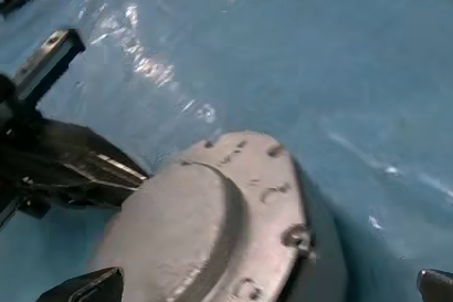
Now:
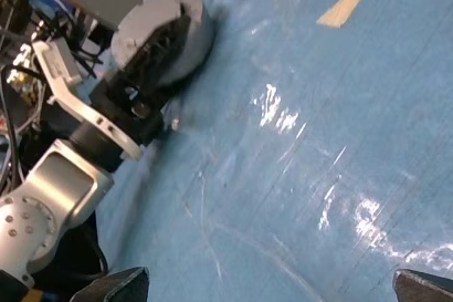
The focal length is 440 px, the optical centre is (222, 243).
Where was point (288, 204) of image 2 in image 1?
[165, 124]
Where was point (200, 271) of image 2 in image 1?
hidden
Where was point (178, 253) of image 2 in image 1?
hidden
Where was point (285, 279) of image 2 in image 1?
hidden
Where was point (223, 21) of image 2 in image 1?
out of view
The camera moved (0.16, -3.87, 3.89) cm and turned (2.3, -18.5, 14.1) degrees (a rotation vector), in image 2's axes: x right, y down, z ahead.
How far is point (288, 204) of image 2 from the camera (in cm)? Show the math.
Same point in image 1: (165, 124)
Lens distortion: small
With the camera's turn undone = (165, 124) rotated by (-2.3, 18.5, -14.1) degrees = (282, 142)
Shift in y = 142 − 204 = -62 px
Pixels from centre = 142 − 243 = -101 px
Depth = (focal length × move down − pixels from centre × move ahead) / shift = (440 × (-3.87) − (-101) × 3.89) / (-62) = (-1702.8 − (-392.89)) / (-62) = -1309.91 / (-62) = 21.1 cm
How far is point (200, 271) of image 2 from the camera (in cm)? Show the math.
Same point in image 1: hidden, so can't triangulate
Depth by eye ≈ 26.2 cm
